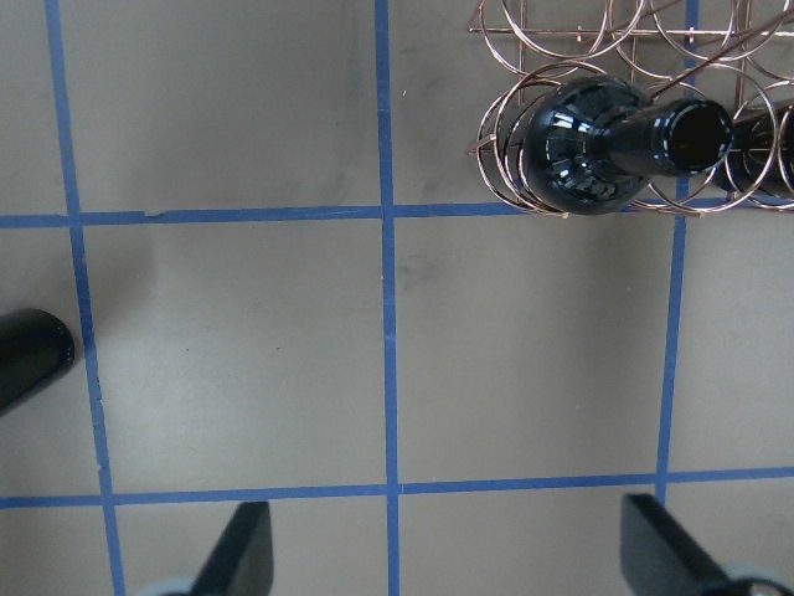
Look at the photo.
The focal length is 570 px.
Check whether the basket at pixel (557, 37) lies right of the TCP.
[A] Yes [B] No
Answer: A
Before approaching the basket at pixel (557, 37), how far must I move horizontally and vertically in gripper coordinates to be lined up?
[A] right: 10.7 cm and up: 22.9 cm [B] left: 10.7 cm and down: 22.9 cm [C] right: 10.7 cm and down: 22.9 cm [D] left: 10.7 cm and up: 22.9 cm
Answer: A
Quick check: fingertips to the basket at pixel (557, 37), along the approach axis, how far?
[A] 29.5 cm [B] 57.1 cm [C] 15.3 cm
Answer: A
